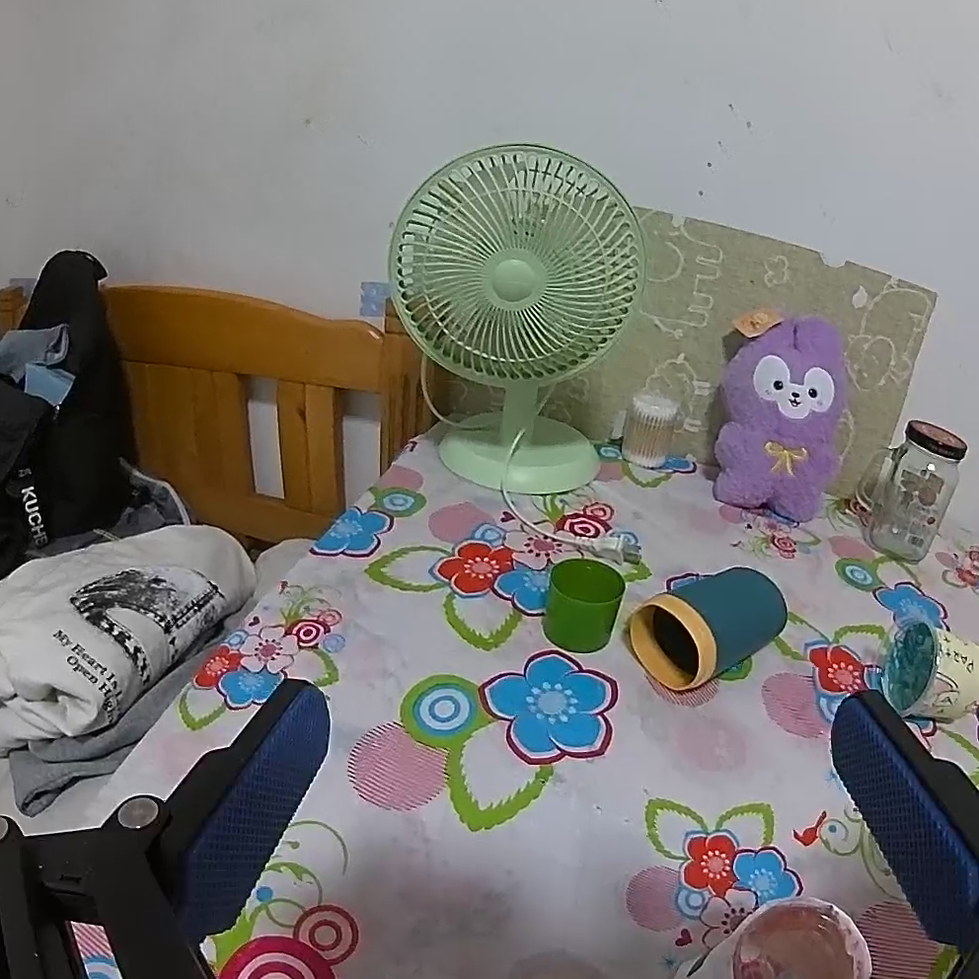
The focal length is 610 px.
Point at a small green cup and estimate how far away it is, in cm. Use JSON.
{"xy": [581, 605], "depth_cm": 39.3}
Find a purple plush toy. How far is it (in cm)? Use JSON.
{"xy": [782, 415], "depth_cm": 60.6}
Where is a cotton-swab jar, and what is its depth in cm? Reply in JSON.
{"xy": [648, 430], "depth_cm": 68.4}
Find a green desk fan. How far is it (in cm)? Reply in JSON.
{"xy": [517, 307], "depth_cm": 47.4}
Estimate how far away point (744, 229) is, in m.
0.610
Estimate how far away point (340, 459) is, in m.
0.796
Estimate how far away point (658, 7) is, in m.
0.494
